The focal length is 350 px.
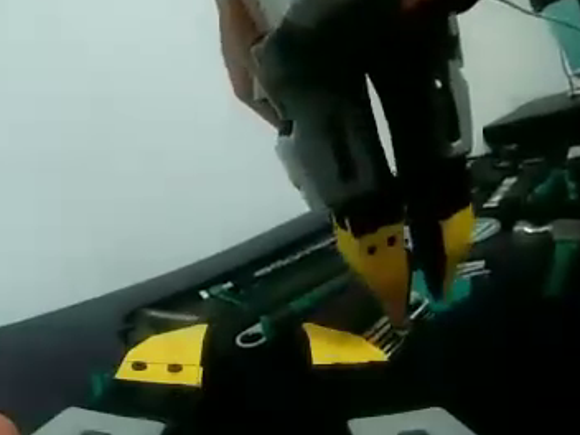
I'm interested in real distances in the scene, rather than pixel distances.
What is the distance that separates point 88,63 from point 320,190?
20.63 inches

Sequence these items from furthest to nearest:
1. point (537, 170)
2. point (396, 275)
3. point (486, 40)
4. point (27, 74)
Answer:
point (486, 40) > point (27, 74) > point (537, 170) > point (396, 275)

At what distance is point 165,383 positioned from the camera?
0.076 metres

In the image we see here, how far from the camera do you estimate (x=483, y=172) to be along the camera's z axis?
1.427 ft

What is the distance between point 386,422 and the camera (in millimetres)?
62

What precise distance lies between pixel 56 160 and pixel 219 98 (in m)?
0.308

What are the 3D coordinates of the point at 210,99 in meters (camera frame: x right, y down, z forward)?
(-0.141, -0.208, 0.586)

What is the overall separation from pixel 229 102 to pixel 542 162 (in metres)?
0.526

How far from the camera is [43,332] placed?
33.9 cm

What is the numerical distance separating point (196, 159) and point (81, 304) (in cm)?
30.6

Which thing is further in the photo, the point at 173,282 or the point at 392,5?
the point at 173,282

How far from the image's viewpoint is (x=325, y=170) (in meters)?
0.120

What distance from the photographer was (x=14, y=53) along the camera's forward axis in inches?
14.79

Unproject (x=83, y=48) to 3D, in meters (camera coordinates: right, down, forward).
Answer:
(-0.333, -0.268, 0.446)

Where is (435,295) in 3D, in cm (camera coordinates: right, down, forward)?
(7.0, 3.9, 15.5)

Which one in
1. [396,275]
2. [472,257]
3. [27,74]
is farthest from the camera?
[27,74]

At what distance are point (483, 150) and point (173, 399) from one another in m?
1.437

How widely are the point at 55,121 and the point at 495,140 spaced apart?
146.6cm

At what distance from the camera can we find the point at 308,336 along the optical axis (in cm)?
10.3

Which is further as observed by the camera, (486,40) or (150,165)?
(486,40)

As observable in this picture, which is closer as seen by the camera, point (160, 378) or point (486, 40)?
point (160, 378)

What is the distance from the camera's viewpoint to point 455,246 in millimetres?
139

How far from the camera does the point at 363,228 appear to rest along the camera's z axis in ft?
0.426
